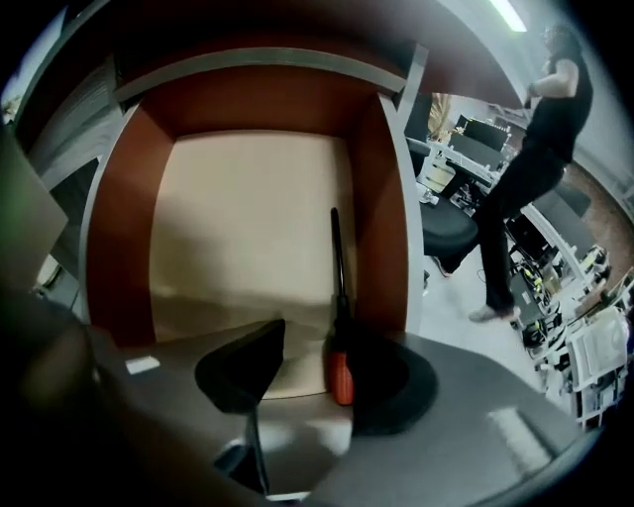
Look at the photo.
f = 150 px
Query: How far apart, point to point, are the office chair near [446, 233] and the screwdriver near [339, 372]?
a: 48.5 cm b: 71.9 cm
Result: a
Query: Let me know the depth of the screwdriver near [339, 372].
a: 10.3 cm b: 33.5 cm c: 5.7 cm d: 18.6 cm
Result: a
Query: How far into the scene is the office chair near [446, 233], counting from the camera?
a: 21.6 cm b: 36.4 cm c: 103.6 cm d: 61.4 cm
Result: b
